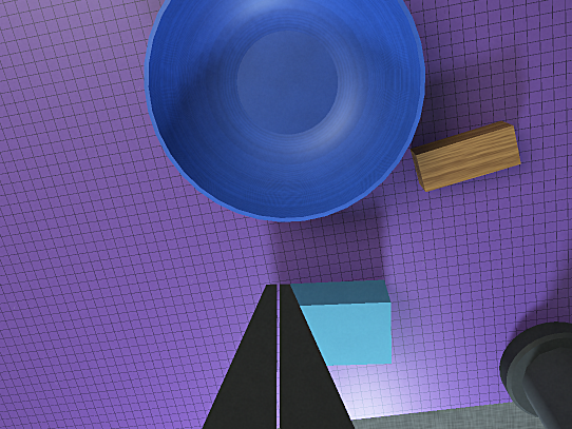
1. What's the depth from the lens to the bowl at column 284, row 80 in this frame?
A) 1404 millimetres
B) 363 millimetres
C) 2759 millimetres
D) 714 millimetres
B)
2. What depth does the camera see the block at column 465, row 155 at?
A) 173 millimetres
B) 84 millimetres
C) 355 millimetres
C)
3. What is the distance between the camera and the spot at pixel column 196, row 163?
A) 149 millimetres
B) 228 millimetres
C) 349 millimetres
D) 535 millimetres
C)
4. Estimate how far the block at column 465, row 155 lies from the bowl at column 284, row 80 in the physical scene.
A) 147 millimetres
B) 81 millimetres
A)
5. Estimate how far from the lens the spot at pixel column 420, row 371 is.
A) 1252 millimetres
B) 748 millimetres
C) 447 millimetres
C)
